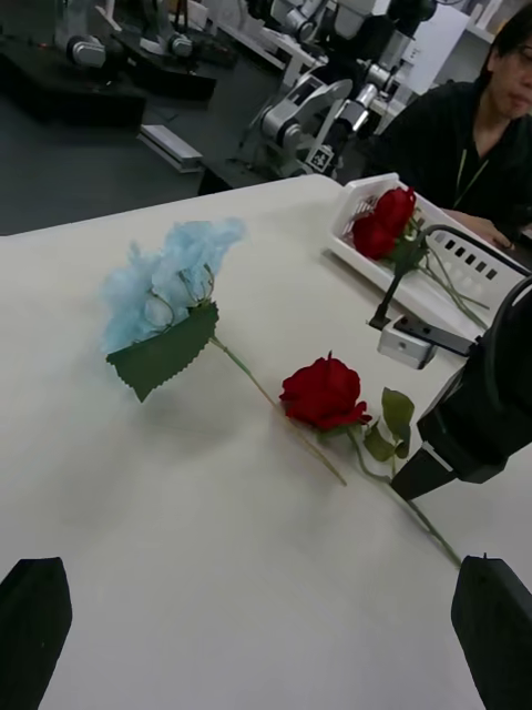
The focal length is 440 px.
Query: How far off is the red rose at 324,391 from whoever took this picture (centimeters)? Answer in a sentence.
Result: In camera coordinates, the red rose at 324,391 has a depth of 41.3 cm.
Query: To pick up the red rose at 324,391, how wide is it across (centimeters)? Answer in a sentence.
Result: A grasp on the red rose at 324,391 requires a jaw opening of about 8.3 cm.
